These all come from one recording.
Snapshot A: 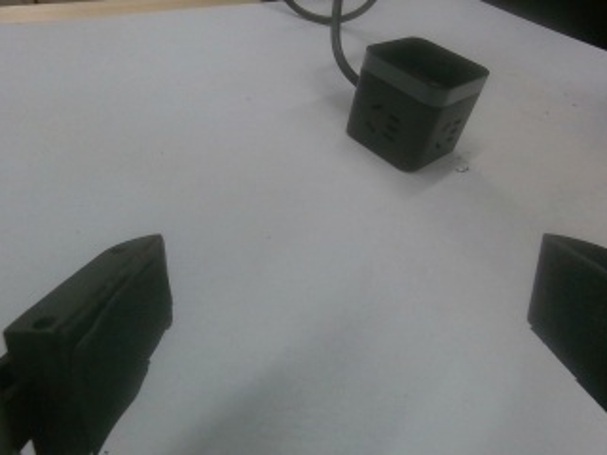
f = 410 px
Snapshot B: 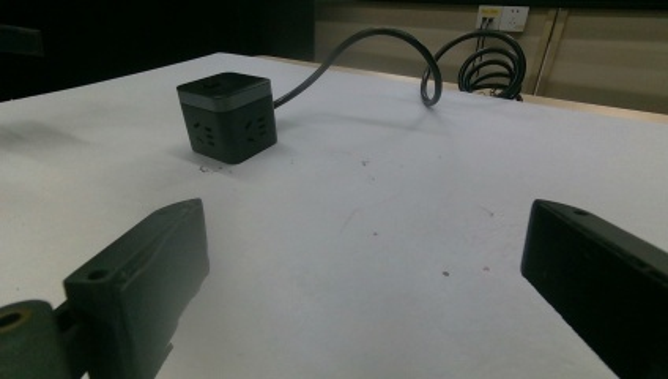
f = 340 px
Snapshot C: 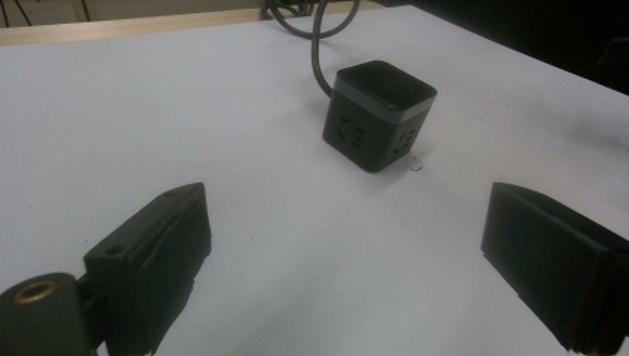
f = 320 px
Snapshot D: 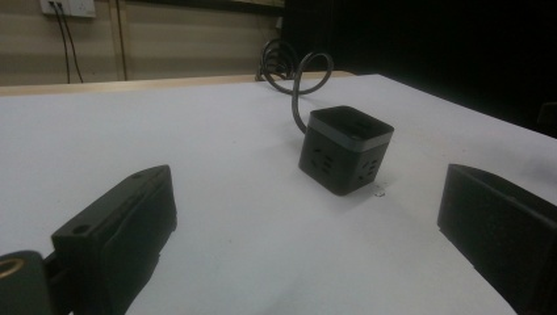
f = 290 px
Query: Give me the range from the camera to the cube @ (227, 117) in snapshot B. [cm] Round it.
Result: 26 cm
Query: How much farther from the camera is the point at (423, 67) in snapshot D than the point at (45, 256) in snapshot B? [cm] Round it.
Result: 63 cm
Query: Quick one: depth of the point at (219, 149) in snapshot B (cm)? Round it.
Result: 27 cm
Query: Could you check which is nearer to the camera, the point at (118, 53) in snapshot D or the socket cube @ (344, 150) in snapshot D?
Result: the socket cube @ (344, 150) in snapshot D
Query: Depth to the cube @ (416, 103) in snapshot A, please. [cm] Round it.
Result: 23 cm
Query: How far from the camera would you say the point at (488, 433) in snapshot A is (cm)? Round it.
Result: 15 cm
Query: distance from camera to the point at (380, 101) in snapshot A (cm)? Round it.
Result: 24 cm
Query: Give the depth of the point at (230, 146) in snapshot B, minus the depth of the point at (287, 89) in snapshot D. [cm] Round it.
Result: -19 cm
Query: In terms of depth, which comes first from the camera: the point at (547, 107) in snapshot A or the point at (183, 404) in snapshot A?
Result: the point at (183, 404) in snapshot A
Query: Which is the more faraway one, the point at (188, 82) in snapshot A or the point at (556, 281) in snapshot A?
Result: the point at (188, 82) in snapshot A
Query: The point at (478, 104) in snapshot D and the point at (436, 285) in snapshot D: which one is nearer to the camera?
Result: the point at (436, 285) in snapshot D
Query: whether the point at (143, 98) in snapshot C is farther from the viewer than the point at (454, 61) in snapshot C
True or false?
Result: false
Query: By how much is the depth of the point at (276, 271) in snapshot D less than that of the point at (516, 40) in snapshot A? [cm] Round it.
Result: 32 cm
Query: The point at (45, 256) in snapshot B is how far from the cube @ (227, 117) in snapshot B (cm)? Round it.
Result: 14 cm
